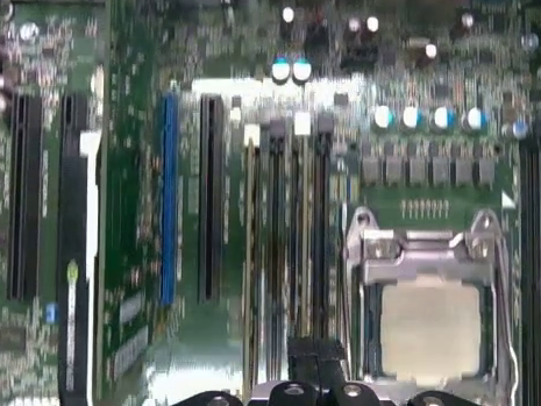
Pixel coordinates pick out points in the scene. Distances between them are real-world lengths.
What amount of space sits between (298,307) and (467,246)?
0.08 meters

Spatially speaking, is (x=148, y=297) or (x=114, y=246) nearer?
(x=114, y=246)

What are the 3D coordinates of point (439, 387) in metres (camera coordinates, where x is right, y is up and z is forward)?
(0.073, -0.079, 0.198)

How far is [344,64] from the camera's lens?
20.5 cm

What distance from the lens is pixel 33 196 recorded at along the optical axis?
0.20 meters

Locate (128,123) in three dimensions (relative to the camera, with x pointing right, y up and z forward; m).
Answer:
(-0.047, 0.026, 0.152)

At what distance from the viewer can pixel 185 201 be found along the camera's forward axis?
0.21m

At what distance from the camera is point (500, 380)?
201 millimetres

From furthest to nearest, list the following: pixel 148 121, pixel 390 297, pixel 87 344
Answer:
1. pixel 390 297
2. pixel 148 121
3. pixel 87 344

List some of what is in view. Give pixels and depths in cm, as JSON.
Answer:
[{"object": "silver-topped processor", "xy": [426, 327], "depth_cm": 19.9}]

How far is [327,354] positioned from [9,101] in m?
0.17

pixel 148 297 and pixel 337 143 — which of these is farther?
pixel 337 143

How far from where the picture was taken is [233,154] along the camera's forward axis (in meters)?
0.21

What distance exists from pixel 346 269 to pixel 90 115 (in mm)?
133

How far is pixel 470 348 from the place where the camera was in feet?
0.65

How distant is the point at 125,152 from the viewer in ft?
0.49

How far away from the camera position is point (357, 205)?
0.21 meters

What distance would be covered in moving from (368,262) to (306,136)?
61mm
